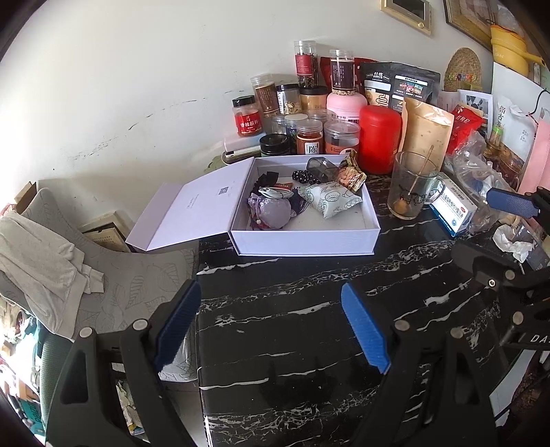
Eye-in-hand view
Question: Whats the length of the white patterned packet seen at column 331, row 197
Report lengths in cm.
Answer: Probably 9.7 centimetres.

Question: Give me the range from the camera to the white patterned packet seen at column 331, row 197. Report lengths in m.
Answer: 0.358 metres from the camera.

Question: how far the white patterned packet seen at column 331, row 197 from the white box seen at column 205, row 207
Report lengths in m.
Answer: approx 0.235 metres

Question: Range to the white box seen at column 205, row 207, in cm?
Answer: The camera is 39.4 centimetres from the white box seen at column 205, row 207.

